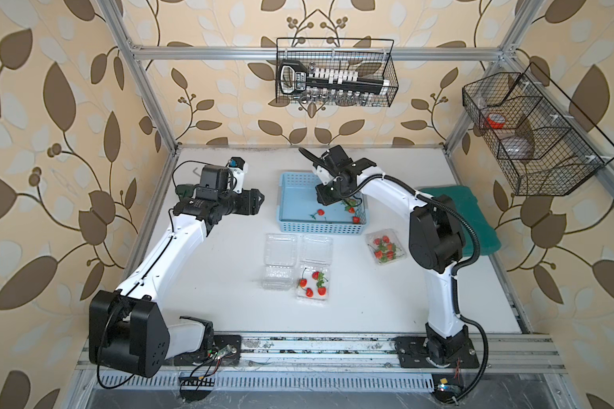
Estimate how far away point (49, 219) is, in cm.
65.9
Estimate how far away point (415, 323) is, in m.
0.805
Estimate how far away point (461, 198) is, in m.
1.005
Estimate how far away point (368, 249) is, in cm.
92.7
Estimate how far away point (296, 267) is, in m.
0.892
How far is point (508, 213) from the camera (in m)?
0.944
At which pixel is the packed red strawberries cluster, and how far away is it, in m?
(386, 252), 0.925 m
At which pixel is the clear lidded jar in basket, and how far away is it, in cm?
(508, 146), 73.5 cm
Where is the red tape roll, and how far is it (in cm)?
(497, 125), 84.2 cm
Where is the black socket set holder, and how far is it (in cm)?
(321, 85), 86.7 cm
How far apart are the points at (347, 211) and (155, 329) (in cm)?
72.5
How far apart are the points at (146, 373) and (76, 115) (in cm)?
63.9
